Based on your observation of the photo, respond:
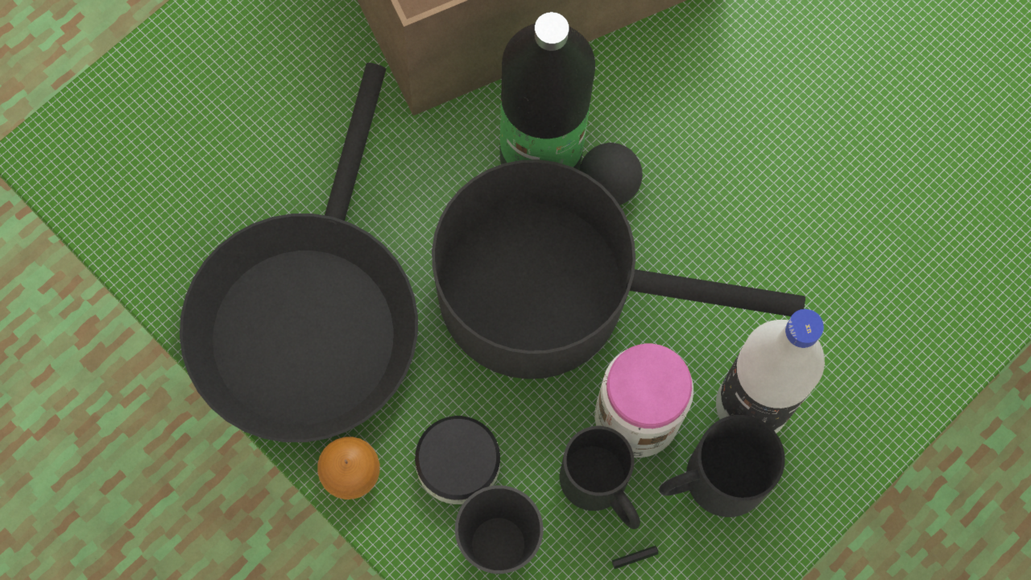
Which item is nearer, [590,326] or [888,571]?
[590,326]

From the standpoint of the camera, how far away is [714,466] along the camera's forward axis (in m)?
1.712

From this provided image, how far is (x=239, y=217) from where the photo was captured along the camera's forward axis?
1.784m

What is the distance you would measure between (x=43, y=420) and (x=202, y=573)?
0.344 m

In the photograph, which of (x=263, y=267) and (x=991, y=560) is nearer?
(x=263, y=267)

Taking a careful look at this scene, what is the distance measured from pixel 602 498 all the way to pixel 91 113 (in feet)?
2.265

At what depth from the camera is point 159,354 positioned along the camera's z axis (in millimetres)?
2623

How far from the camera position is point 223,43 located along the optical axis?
184.1 centimetres

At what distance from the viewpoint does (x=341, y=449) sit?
1.660 m

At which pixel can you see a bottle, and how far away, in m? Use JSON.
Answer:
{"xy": [775, 370], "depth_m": 1.519}

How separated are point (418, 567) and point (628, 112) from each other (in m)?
0.536

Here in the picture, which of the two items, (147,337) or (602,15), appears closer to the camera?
(602,15)

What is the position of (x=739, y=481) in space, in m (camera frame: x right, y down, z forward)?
(0.226, 0.193, 1.708)

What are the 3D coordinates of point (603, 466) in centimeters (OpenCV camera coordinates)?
(8.9, 17.8, 171.0)

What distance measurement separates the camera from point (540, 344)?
1.746 meters

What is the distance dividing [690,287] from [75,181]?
2.177 ft

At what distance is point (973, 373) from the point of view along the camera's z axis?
68.86 inches

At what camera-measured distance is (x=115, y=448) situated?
2.579 meters
